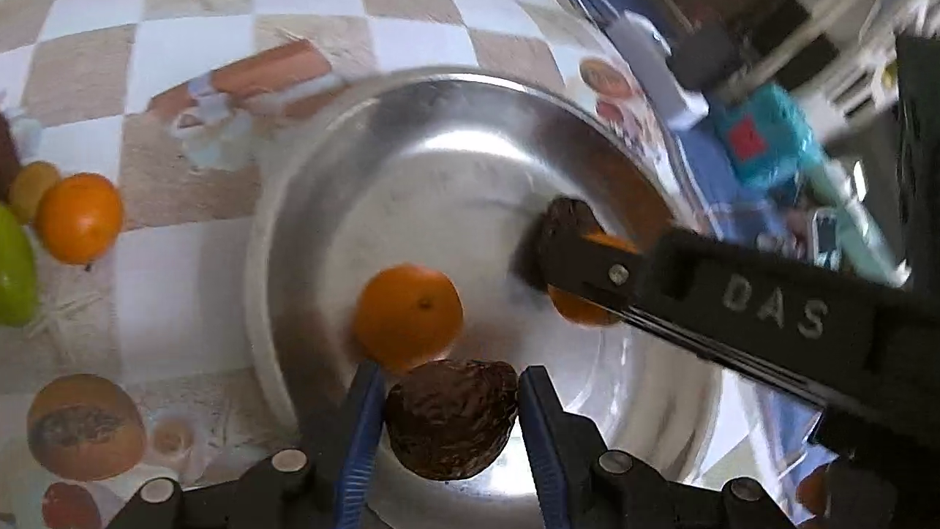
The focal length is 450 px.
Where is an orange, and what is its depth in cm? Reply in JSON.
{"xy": [407, 319], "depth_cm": 15.0}
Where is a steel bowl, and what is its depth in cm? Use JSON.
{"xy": [431, 167], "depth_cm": 21.6}
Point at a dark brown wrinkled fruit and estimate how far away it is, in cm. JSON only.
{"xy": [452, 412], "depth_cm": 10.5}
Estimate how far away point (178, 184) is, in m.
0.17
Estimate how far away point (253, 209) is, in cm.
17.5
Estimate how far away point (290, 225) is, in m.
0.15
